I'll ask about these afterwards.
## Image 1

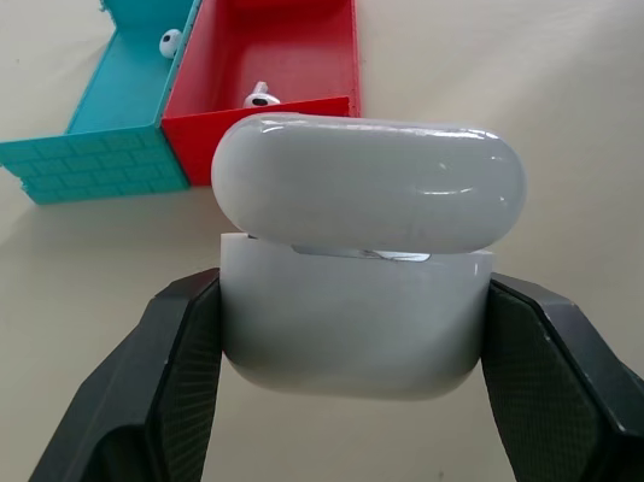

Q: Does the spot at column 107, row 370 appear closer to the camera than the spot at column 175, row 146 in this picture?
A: yes
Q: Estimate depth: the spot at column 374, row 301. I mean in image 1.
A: ~8.5 centimetres
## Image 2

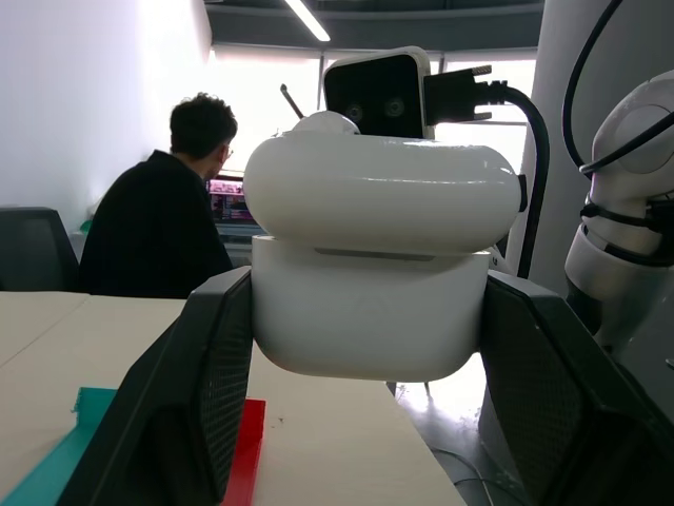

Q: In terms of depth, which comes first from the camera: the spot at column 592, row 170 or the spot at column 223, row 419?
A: the spot at column 223, row 419
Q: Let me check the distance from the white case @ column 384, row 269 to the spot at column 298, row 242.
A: ~1.9 centimetres
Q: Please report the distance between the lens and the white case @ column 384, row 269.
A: ~8.6 centimetres
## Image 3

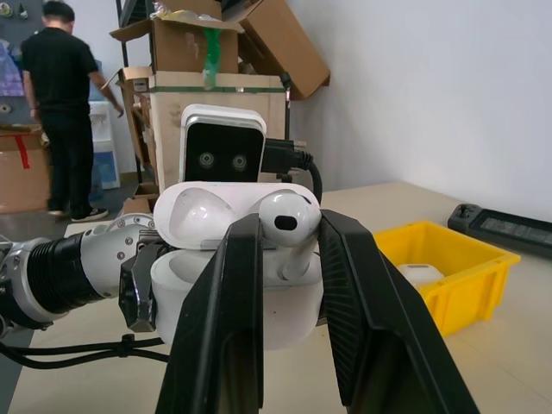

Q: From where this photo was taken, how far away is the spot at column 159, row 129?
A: ~101.9 centimetres
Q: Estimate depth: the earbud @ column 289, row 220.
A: ~9.4 centimetres
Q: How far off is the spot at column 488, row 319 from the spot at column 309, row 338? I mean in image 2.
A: ~3.8 centimetres
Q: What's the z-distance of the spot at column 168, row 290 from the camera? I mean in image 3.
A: ~10.1 centimetres
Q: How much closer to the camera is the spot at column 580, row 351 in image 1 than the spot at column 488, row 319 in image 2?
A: 2.3 centimetres
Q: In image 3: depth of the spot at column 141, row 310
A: ~11.2 centimetres
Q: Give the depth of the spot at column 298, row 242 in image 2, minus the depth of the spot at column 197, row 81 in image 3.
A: -93.6 centimetres
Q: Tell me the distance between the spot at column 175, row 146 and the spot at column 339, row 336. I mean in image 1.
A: ~19.4 centimetres
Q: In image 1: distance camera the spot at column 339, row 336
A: ~8.5 centimetres
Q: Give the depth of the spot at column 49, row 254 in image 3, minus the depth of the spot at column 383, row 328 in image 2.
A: 14.7 centimetres
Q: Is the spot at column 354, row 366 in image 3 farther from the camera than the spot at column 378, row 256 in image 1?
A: no
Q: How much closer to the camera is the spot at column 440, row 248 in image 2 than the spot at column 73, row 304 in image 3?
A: 16.0 centimetres
